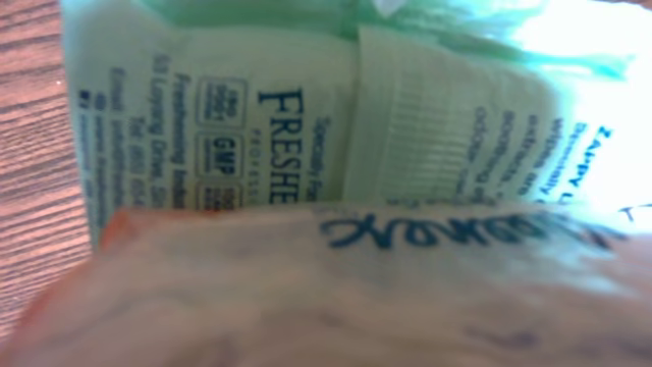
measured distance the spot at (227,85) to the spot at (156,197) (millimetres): 46
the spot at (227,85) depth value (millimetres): 103
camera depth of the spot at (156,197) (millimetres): 113
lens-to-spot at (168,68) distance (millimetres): 103
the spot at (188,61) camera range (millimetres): 103
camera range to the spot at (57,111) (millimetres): 123
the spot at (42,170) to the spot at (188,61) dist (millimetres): 80
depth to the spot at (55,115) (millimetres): 123
